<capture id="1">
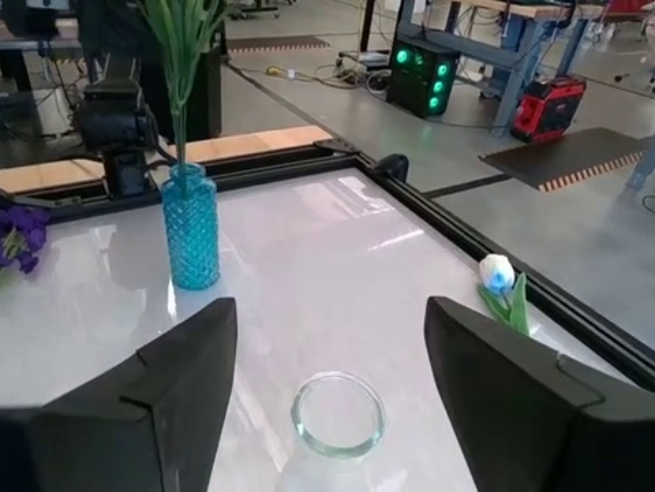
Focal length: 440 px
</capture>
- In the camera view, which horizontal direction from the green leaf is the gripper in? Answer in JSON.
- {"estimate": "left"}
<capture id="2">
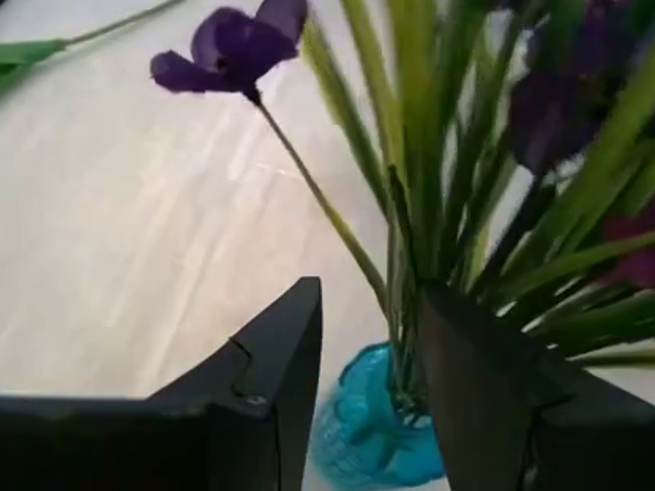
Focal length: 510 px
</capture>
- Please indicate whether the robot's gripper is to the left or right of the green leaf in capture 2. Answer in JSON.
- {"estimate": "right"}
